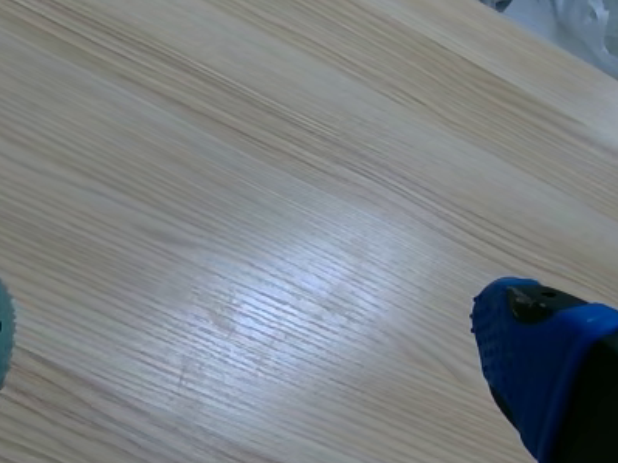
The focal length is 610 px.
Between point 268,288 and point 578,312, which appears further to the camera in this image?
point 268,288

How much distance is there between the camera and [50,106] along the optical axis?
0.320m

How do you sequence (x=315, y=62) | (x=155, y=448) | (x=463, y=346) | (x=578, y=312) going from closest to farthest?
(x=578, y=312) → (x=155, y=448) → (x=463, y=346) → (x=315, y=62)

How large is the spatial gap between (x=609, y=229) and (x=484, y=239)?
0.370 feet

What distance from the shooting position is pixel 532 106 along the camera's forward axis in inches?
18.38

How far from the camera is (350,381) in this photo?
0.305 metres

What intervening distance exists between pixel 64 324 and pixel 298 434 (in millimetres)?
119

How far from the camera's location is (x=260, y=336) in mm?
300

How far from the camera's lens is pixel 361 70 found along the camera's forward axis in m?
0.419

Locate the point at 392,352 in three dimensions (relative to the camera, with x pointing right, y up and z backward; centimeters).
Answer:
(4.5, -6.5, -32.2)

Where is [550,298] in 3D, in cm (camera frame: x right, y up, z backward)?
(3.9, -1.1, -9.8)

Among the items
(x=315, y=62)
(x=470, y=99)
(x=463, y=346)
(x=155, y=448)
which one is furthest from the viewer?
(x=470, y=99)

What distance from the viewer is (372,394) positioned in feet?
1.004

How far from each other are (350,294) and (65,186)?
0.157 meters

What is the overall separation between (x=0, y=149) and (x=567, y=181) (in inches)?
14.44

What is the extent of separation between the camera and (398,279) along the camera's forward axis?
0.347 meters

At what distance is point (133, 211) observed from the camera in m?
0.308

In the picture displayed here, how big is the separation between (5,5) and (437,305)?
0.295m

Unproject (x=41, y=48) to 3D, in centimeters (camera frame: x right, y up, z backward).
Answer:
(-14.6, 10.0, -33.5)

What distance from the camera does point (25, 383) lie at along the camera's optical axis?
9.85 inches

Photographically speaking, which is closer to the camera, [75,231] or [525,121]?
[75,231]

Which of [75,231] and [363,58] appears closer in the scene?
[75,231]
